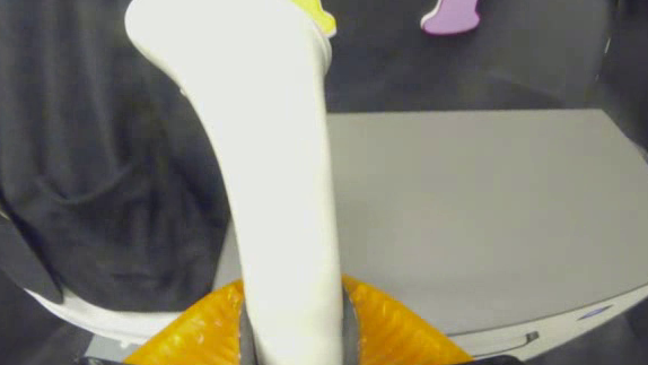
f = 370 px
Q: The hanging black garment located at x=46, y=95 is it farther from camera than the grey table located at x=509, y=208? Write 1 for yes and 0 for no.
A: 0
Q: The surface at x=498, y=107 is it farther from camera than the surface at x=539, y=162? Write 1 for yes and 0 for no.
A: 1
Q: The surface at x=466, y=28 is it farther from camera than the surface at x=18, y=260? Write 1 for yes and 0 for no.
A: 1
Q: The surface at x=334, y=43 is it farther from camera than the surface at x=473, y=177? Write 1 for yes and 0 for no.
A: 1
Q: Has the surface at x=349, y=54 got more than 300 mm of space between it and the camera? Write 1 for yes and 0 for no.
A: 1
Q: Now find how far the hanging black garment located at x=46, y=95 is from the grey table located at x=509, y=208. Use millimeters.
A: 440 mm
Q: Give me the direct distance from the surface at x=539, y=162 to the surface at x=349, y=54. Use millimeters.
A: 434 mm
